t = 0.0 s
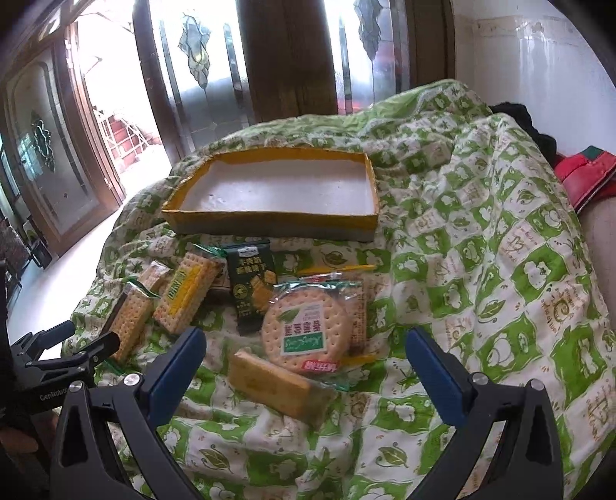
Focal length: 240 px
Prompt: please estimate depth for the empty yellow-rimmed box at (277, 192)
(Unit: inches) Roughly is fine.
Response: about 14 inches

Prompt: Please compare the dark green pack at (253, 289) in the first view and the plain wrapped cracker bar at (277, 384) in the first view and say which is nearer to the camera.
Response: the plain wrapped cracker bar

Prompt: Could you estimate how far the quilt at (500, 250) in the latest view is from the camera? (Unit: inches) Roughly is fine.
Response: about 6 inches

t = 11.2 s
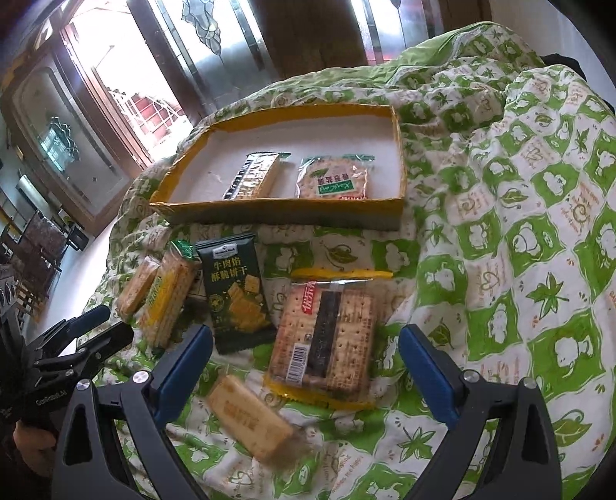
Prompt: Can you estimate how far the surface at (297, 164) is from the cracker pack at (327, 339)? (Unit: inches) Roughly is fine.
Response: about 8 inches

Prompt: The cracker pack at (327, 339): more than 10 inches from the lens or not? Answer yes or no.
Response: no

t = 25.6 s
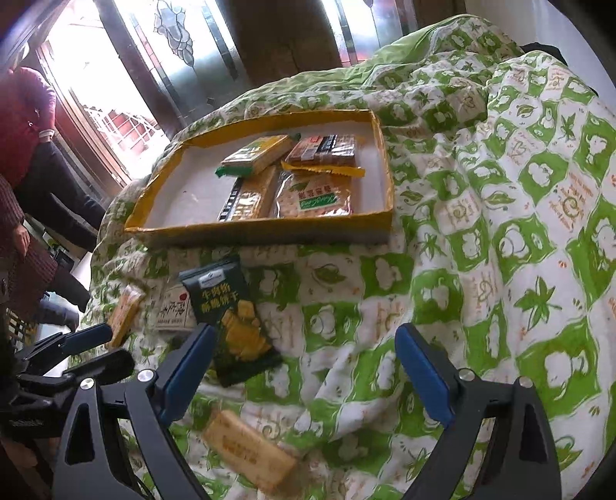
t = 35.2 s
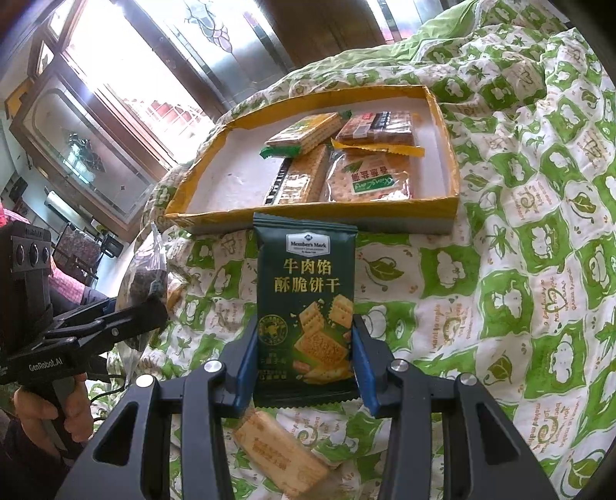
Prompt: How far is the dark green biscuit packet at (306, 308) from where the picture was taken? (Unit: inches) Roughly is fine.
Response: about 4 inches

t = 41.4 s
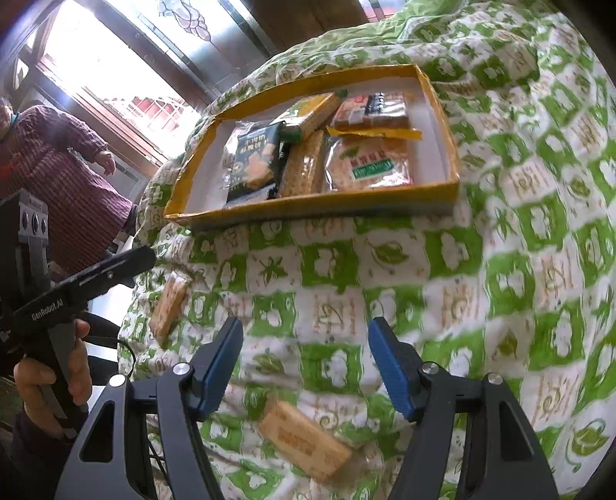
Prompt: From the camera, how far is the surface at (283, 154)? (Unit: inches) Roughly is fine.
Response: about 8 inches

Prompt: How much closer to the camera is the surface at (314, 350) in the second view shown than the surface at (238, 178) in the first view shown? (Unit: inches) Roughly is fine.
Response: 10 inches

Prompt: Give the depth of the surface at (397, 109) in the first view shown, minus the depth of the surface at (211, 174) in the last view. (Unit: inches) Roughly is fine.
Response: 7 inches

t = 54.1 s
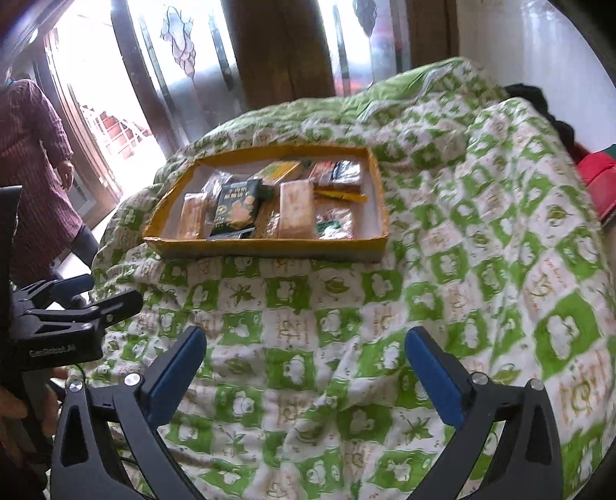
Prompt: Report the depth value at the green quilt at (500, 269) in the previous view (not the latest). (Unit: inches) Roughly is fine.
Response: about 4 inches

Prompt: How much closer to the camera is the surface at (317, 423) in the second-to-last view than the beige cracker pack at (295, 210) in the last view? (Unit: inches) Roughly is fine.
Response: 5 inches

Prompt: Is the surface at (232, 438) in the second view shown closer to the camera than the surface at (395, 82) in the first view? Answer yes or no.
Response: yes

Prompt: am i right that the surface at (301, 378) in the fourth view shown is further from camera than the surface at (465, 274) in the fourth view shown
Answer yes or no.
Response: no

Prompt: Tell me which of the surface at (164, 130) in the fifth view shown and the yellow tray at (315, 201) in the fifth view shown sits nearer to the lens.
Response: the yellow tray at (315, 201) in the fifth view shown

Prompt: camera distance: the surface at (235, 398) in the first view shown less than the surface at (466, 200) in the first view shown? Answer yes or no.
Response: yes

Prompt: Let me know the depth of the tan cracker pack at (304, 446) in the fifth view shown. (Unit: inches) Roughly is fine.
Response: about 5 inches

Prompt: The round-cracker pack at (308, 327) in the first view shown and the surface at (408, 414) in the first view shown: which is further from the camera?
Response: the round-cracker pack at (308, 327) in the first view shown

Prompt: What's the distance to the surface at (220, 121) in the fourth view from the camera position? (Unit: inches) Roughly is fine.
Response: about 17 inches

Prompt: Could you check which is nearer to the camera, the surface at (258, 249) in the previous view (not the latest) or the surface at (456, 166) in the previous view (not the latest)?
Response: the surface at (456, 166) in the previous view (not the latest)

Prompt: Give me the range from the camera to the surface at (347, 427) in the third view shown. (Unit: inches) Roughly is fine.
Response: about 4 inches

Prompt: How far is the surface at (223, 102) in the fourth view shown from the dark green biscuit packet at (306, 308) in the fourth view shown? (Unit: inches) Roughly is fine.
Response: about 56 inches

